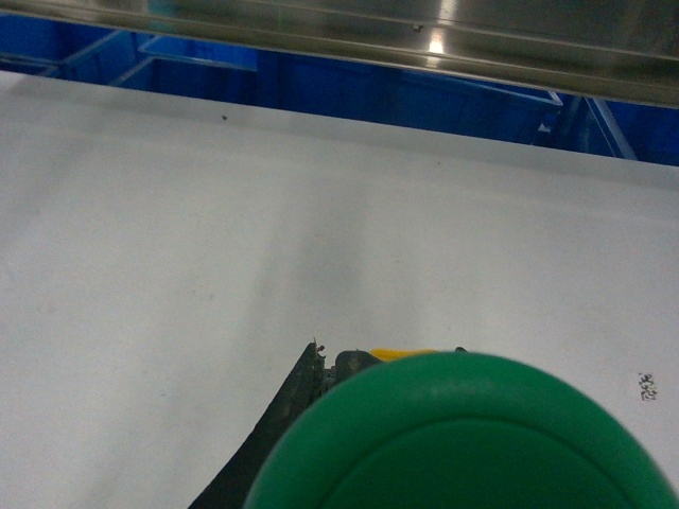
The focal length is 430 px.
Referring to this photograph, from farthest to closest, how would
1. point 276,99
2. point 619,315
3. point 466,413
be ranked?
point 276,99, point 619,315, point 466,413

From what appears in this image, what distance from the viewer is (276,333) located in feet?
0.892

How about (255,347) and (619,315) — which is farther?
(619,315)

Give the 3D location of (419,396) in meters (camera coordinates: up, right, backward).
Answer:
(-0.018, 0.010, -0.058)

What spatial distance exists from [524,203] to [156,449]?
326 mm

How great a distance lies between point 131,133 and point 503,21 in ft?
1.039

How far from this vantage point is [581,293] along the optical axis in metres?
0.312

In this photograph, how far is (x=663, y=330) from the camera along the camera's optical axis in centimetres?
29.9

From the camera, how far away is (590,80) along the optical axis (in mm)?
331

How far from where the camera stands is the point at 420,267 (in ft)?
1.027

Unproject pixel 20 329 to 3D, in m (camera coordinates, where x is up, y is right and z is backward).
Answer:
(-0.040, -0.199, -0.259)

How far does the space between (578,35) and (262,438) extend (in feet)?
1.134

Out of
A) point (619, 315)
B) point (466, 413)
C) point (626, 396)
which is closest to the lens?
point (466, 413)

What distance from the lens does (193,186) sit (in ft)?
1.129

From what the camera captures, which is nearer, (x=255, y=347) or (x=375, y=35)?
(x=255, y=347)

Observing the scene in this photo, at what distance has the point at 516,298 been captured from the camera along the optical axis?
0.304 meters

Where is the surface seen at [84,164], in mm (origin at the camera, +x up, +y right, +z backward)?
(82, -216, -349)

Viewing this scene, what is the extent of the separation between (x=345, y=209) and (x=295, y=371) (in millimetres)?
261

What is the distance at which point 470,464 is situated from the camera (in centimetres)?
5.3

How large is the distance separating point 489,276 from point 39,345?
0.298 meters

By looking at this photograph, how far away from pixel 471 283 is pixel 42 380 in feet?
0.909

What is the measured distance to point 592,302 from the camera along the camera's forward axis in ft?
1.012

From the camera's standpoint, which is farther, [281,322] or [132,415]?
[281,322]
